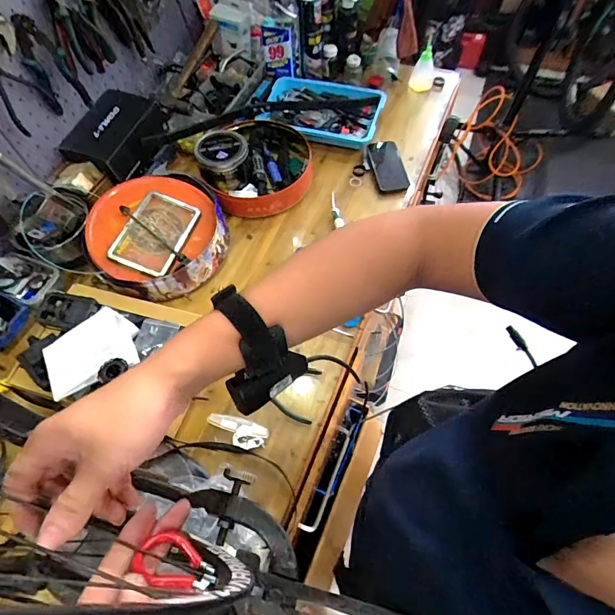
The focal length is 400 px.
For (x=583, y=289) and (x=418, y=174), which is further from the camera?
(x=418, y=174)

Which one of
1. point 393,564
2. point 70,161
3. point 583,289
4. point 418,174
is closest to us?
point 583,289

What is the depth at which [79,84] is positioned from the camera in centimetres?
86.8

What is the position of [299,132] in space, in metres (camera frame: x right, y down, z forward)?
(-0.022, -0.471, 1.079)

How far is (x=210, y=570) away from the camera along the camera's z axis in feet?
0.88

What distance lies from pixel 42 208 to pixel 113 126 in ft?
0.88

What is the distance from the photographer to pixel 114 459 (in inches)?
10.09

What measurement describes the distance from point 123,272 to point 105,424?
2.022ft

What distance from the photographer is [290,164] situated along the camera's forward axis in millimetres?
1053

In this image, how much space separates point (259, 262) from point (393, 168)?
43.8 cm

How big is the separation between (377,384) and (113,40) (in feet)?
3.68

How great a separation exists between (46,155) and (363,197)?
740 mm

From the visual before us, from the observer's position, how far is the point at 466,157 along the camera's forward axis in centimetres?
225.0

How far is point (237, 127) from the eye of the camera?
3.516 feet

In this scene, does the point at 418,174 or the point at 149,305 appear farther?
the point at 418,174

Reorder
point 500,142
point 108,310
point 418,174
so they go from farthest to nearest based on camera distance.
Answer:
1. point 500,142
2. point 418,174
3. point 108,310

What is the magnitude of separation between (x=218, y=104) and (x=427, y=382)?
1260mm

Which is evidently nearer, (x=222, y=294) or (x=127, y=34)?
(x=222, y=294)

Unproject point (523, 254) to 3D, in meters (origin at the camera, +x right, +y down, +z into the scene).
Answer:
(0.153, -0.038, 0.285)

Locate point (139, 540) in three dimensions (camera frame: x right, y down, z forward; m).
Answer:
(-0.111, 0.155, 0.266)

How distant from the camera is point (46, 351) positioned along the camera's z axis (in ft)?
2.31

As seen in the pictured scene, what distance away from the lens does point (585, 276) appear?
280 mm

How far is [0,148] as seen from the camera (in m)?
0.81
